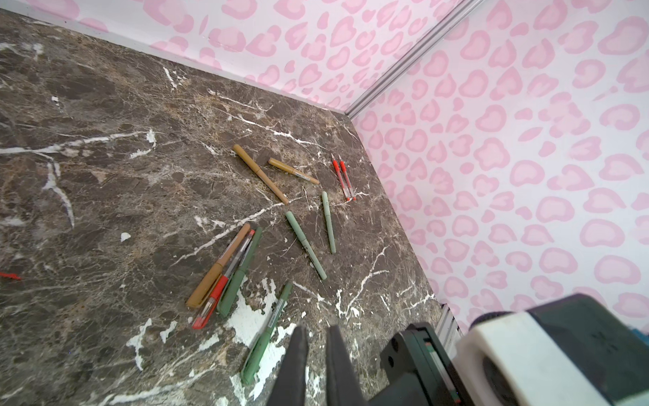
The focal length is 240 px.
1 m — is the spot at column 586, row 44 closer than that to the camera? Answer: yes
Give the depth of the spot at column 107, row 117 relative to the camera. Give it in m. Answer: 0.298 m
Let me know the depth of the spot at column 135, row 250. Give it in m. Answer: 0.262 m
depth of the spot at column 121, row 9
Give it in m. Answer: 0.351 m
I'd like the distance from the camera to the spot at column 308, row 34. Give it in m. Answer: 0.550 m
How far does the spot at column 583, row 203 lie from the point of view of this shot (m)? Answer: 0.620 m
